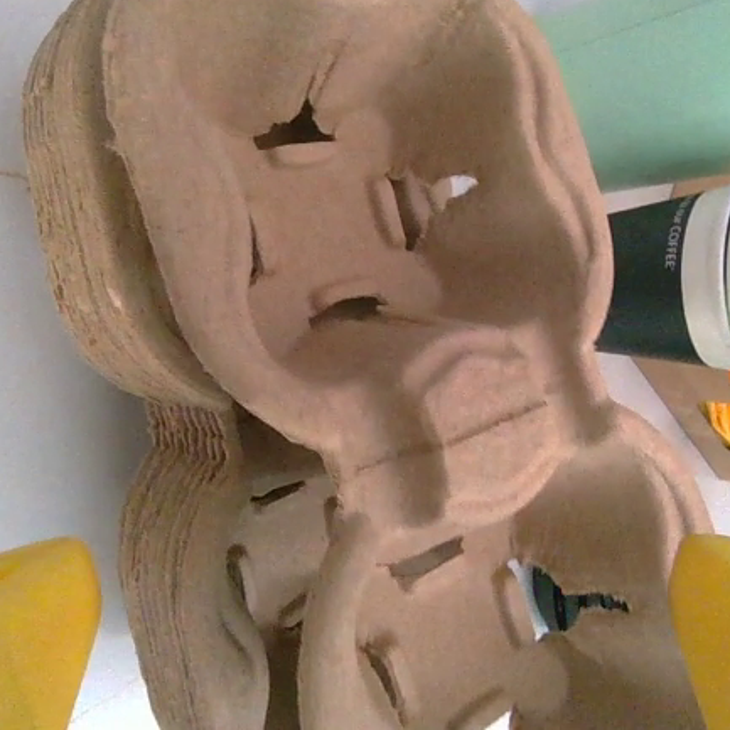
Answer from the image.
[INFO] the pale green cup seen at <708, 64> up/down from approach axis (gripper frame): Up: 5.1 cm.
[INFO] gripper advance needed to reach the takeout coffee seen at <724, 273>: 17.3 cm.
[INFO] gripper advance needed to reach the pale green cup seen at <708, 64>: 22.8 cm.
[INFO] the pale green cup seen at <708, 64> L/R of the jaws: Right.
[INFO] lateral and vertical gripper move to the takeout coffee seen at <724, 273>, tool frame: Right: 13.5 cm, down: 2.2 cm.
